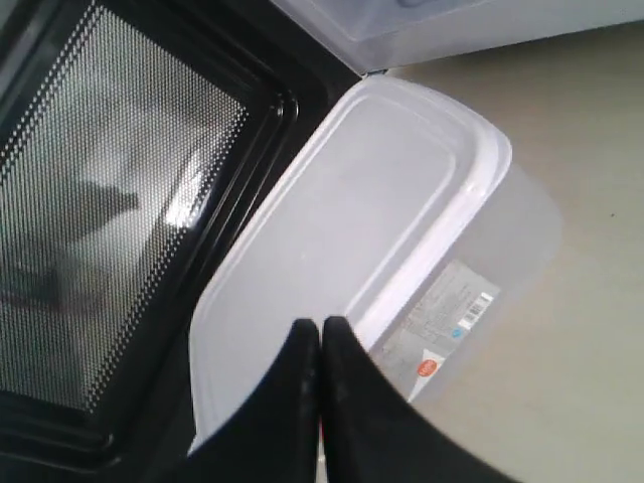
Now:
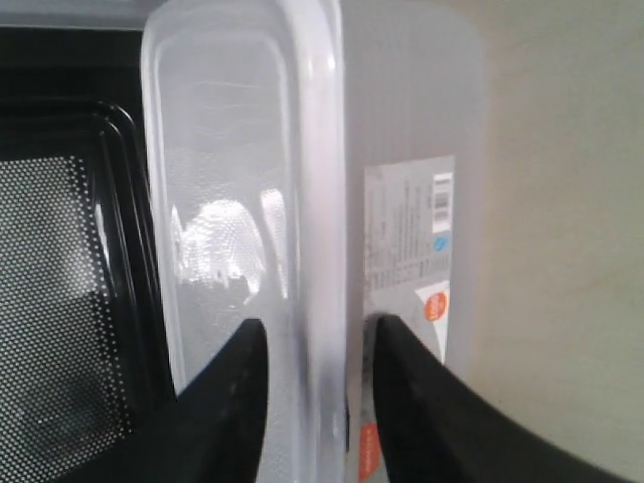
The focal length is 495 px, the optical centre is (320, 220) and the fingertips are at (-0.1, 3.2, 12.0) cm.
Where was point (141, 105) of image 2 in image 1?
[322, 118]
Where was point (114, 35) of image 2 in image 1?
[331, 58]
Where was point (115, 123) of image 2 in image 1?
[284, 108]
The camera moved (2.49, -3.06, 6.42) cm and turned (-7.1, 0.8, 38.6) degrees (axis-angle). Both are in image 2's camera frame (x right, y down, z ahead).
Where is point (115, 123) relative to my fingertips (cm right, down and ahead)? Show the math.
Match in image 1: (284, 108)
Lens distortion: small
Corrected for the turn = (284, 108) rotated by (7.1, -0.8, -38.6) degrees = (192, 97)
Disparity in x = 192 - 115 = 77 px
Pixels from centre = 192 - 320 = -128 px
Depth = (focal length * move right - pixels from centre * move ahead) / disparity = (495 * 2.49 - (-128) * 6.42) / 77 = (1232.55 - (-821.76)) / 77 = 2054.31 / 77 = 26.7 cm
Right of the camera = (x - centre x) * depth / focal length = (115 - 320) * 26.7 / 495 = -11.1 cm
Down from the camera = (y - centre y) * depth / focal length = (123 - 220) * 26.7 / 495 = -5.2 cm
Offset = (right, down, depth) - fingertips = (-11.1, -5.2, 26.7) - (-0.1, 3.2, 12.0) = (-11.0, -8.4, 14.7) cm
Is that point where the fingertips would close? no
